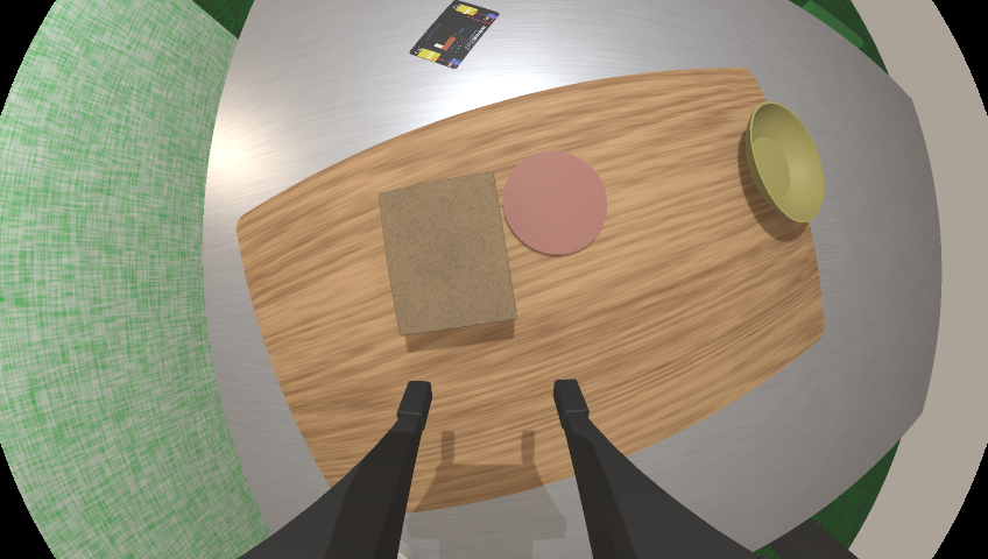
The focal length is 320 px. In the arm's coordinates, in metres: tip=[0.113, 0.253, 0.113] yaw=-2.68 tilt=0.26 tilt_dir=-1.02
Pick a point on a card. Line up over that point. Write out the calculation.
Card: pixel (453, 34)
Going straight down, the gripper lands at: (496, 326)
Error right in the picture ≈ -0.038 m
Error up in the picture ≈ 0.275 m
Picture right, in the arm's axes = (cos(yaw), sin(yaw)) = (cos(-2.68), sin(-2.68)) = (-0.895, -0.445)
Picture up, in the arm's axes = (-sin(yaw), cos(yaw)) = (0.445, -0.895)
Move = error right × picture right + error up × picture up = -0.038 × (-0.895, -0.445) + 0.275 × (0.445, -0.895) = (0.156, -0.229) m
Goal = tip + move = (0.113, 0.253) + (0.156, -0.229) = (0.269, 0.024) m
Length of the move = √(0.156² + (-0.229)²) = 0.277 m
Lined up before moving (within 0.02 m)? 0.277 ≥ 0.02, so no
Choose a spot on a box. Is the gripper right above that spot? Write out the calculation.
Box: pixel (446, 254)
Going straight down, the gripper lands at: (496, 326)
Error right in the picture ≈ -0.032 m
Error up in the picture ≈ 0.056 m
Picture right, in the arm's axes = (cos(yaw), sin(yaw)) = (cos(-2.68), sin(-2.68)) = (-0.895, -0.445)
Picture up, in the arm's axes = (-sin(yaw), cos(yaw)) = (0.445, -0.895)
Move = error right × picture right + error up × picture up = -0.032 × (-0.895, -0.445) + 0.056 × (0.445, -0.895) = (0.054, -0.036) m
Goal = tip + move = (0.113, 0.253) + (0.054, -0.036) = (0.167, 0.217) m
Length of the move = √(0.054² + (-0.036)²) = 0.065 m
Lined up (within 0.02 m)? 0.065 ≥ 0.02, so no
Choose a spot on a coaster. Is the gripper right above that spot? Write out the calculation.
Coaster: pixel (555, 203)
Going straight down, the gripper lands at: (496, 326)
Error right in the picture ≈ 0.048 m
Error up in the picture ≈ 0.098 m
Picture right, in the arm's axes = (cos(yaw), sin(yaw)) = (cos(-2.68), sin(-2.68)) = (-0.895, -0.445)
Picture up, in the arm's axes = (-sin(yaw), cos(yaw)) = (0.445, -0.895)
Move = error right × picture right + error up × picture up = 0.048 × (-0.895, -0.445) + 0.098 × (0.445, -0.895) = (0.001, -0.109) m
Goal = tip + move = (0.113, 0.253) + (0.001, -0.109) = (0.114, 0.144) m
Length of the move = √(0.001² + (-0.109)²) = 0.109 m
Lined up (within 0.02 m)? 0.109 ≥ 0.02, so no
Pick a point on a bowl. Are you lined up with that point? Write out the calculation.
Bowl: pixel (784, 162)
Going straight down, the gripper lands at: (496, 326)
Error right in the picture ≈ 0.326 m
Error up in the picture ≈ 0.165 m
Picture right, in the arm's axes = (cos(yaw), sin(yaw)) = (cos(-2.68), sin(-2.68)) = (-0.895, -0.445)
Picture up, in the arm's axes = (-sin(yaw), cos(yaw)) = (0.445, -0.895)
Move = error right × picture right + error up × picture up = 0.326 × (-0.895, -0.445) + 0.165 × (0.445, -0.895) = (-0.218, -0.293) m
Goal = tip + move = (0.113, 0.253) + (-0.218, -0.293) = (-0.105, -0.040) m
Length of the move = √((-0.218)² + (-0.293)²) = 0.365 m
Lined up (within 0.02 m)? 0.365 ≥ 0.02, so no
